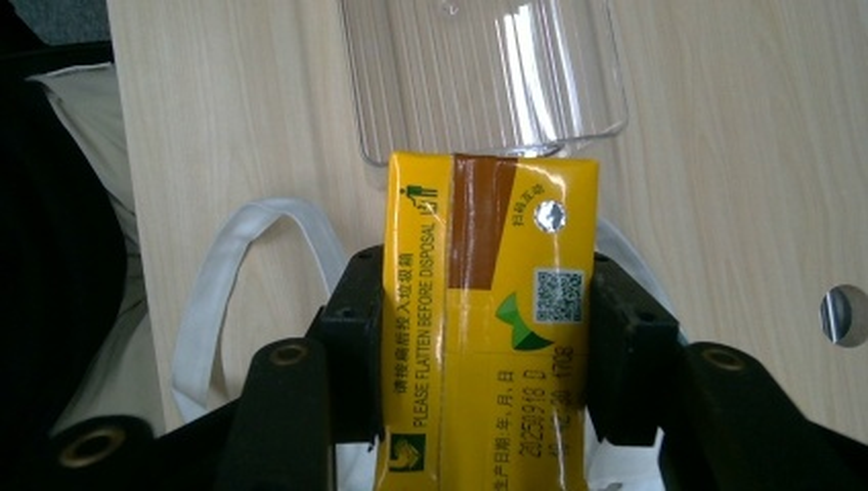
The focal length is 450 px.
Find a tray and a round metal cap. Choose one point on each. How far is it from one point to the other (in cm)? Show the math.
Tray: at (482, 70), depth ~ 32.9 cm
Round metal cap: at (844, 311), depth ~ 35.3 cm
Gap in the image plane ~ 34.4 cm
Depth gap = 35.3 - 32.9 = 2.4 cm
Straight-line distance = sqrt(gap in the image plane**2 + depth gap**2) = sqrt(34.4**2 + 2.4**2) = 34.5 cm
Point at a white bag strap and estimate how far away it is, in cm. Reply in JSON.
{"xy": [220, 297], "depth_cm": 29.6}
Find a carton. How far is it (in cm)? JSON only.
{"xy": [486, 316], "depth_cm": 7.0}
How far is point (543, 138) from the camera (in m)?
0.330
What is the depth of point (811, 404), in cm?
34.6
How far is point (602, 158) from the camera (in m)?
0.336
